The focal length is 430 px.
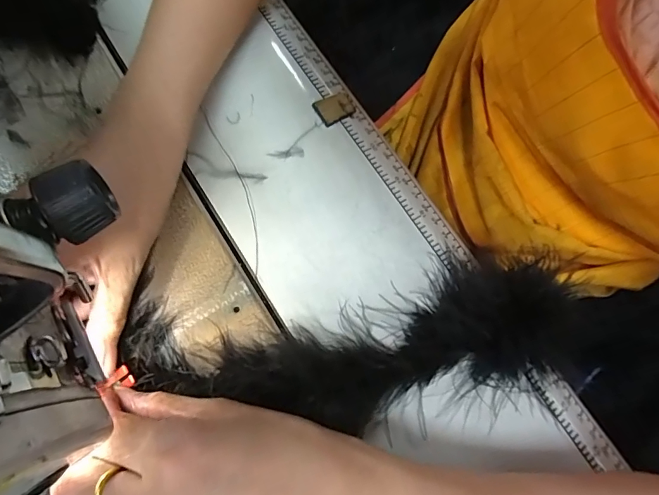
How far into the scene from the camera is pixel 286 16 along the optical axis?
0.938ft

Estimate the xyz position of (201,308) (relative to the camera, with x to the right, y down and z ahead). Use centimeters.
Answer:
(-7.1, 3.4, 23.6)

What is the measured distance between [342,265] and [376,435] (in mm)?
89

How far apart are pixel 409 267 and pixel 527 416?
95mm

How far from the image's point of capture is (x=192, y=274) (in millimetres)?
240

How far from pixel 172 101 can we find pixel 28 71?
0.392 feet

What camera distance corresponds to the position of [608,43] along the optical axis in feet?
0.63

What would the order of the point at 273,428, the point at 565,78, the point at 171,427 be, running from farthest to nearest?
the point at 565,78
the point at 273,428
the point at 171,427

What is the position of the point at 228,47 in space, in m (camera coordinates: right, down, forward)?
(-0.058, -0.115, 0.241)

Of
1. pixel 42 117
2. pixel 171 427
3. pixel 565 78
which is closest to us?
pixel 171 427

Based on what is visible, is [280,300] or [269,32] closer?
[280,300]

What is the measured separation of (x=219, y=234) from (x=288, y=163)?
5.8 cm

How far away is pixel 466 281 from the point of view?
0.24 meters

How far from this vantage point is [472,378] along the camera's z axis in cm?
23.1

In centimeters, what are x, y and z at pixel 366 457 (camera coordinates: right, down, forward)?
(1.6, 9.0, 19.0)

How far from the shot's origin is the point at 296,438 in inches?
7.19

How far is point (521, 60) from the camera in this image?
0.26 m

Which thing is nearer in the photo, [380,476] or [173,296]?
[380,476]

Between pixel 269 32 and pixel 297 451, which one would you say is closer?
pixel 297 451

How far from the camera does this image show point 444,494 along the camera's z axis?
0.18 metres

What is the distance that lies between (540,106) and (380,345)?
0.17 m

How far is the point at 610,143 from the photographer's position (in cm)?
22.5

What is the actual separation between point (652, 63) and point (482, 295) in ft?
0.43
